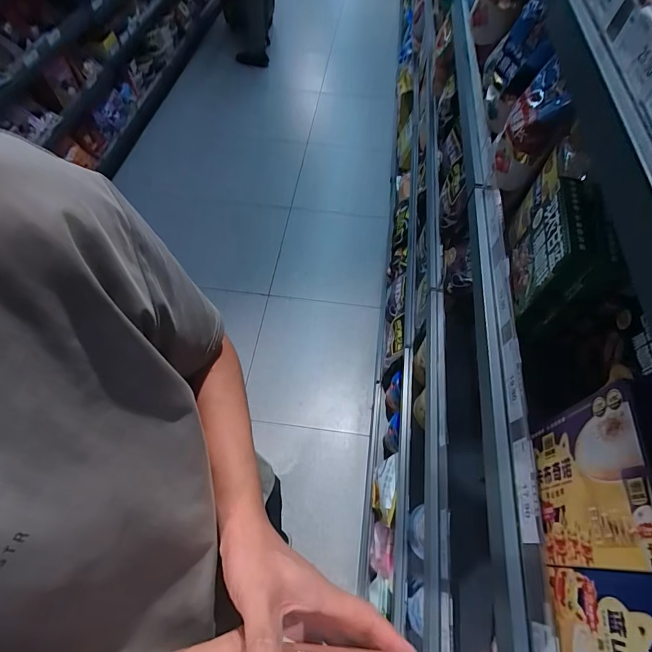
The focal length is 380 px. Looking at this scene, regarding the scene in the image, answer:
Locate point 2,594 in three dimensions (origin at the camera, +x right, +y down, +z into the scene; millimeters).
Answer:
(-158, 131, 184)

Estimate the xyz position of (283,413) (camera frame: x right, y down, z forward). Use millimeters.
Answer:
(-170, 351, 1508)

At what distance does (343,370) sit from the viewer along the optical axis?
5.315ft

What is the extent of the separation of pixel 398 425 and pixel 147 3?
2.18 meters

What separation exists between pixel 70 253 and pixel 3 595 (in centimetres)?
17.2

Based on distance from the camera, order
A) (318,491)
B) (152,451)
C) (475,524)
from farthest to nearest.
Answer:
(318,491) → (475,524) → (152,451)

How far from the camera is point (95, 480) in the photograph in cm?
22.4

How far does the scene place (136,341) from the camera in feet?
0.77

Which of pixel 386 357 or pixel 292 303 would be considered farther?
pixel 292 303

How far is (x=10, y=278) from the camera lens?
0.18m

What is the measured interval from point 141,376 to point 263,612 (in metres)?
0.17

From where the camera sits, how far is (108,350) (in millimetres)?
224

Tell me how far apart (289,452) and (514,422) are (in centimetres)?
111.9

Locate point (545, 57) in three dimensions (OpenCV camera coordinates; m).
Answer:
(0.309, -0.377, 0.529)

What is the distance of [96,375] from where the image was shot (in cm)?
22.4

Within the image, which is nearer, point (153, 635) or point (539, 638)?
point (153, 635)

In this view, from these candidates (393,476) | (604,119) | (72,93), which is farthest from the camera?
(72,93)

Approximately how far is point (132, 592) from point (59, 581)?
0.06 meters

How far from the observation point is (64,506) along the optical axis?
0.21 meters

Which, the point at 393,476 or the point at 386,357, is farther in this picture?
the point at 386,357

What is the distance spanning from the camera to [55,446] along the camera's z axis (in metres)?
0.21

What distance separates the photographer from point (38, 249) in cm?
18.7

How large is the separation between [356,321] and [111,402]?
1.52 m
